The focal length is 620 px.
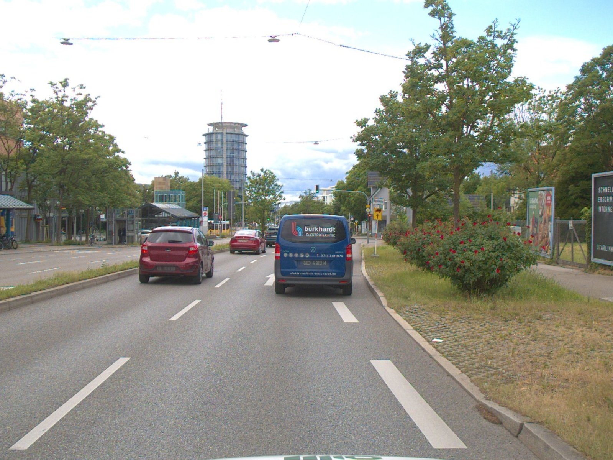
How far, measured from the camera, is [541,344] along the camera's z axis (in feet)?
26.7

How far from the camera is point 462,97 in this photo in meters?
14.2

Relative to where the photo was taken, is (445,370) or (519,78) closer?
(445,370)

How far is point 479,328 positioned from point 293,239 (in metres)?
5.48

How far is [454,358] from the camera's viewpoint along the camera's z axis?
24.6 feet

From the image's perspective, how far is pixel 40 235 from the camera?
73722mm

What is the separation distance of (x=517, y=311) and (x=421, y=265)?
7797 mm

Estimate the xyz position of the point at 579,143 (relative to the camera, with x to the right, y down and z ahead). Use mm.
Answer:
(21744, -6583, 49528)

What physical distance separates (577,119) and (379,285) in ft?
151

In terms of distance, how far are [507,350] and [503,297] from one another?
15.8 feet

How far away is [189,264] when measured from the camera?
16.0 m

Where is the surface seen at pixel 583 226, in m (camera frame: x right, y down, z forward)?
(9.81, -0.13, 22.00)

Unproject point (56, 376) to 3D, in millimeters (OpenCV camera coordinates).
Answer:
(-2568, 1430, 6340)

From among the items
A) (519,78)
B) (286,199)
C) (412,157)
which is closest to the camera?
(519,78)

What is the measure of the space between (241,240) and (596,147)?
109 feet

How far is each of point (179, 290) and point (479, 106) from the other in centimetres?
833

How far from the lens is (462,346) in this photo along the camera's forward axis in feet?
26.8

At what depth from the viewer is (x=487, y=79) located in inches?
554

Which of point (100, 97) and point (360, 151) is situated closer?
point (360, 151)

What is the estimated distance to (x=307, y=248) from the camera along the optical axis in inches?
549

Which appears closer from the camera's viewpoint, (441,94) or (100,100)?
(441,94)

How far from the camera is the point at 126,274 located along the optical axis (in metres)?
18.5

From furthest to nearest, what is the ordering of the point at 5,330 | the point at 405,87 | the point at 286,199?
the point at 286,199 → the point at 405,87 → the point at 5,330
